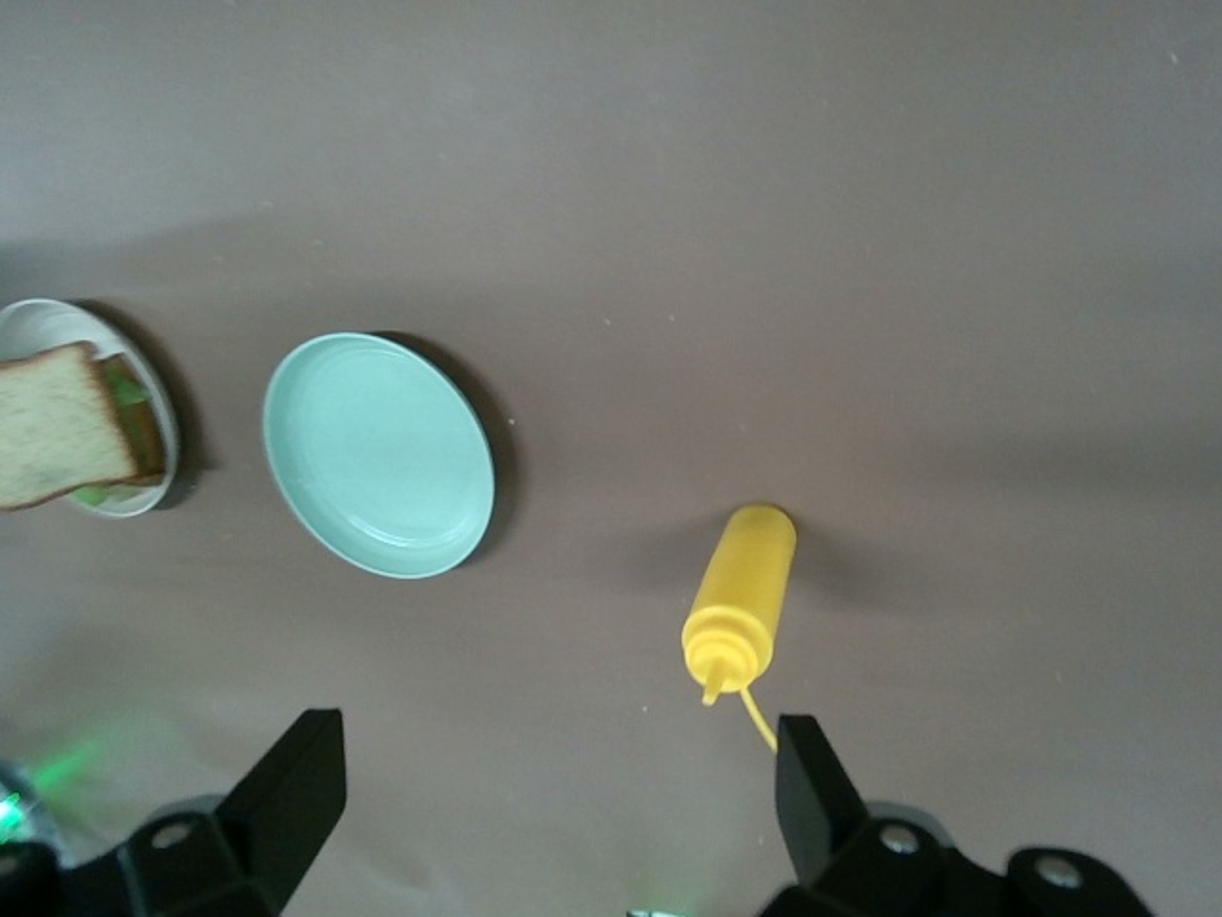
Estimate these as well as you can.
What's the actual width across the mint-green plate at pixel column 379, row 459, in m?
0.198

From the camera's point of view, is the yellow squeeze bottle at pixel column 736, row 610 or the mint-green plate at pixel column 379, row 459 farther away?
mint-green plate

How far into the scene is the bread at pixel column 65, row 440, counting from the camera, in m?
0.609

